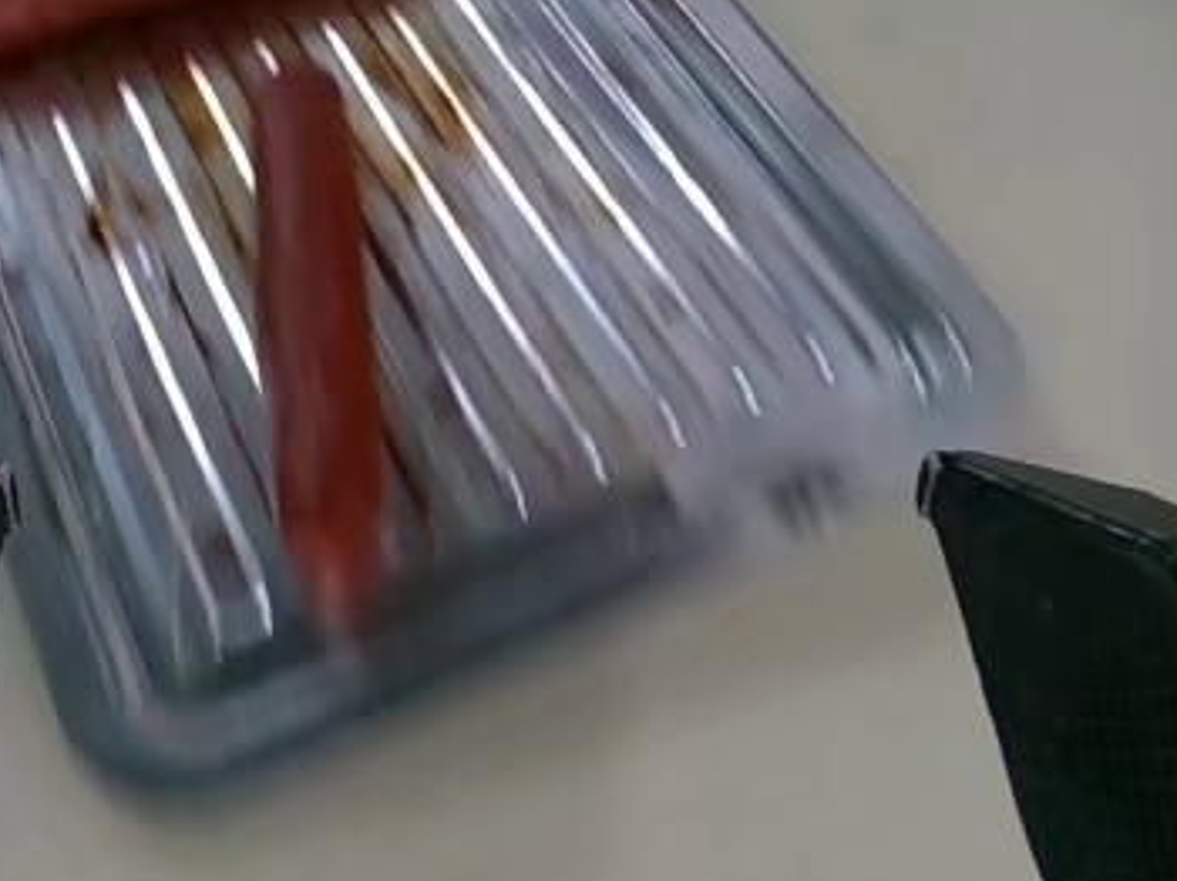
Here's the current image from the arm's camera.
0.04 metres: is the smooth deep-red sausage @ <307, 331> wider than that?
no
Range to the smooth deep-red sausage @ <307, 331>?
199 millimetres
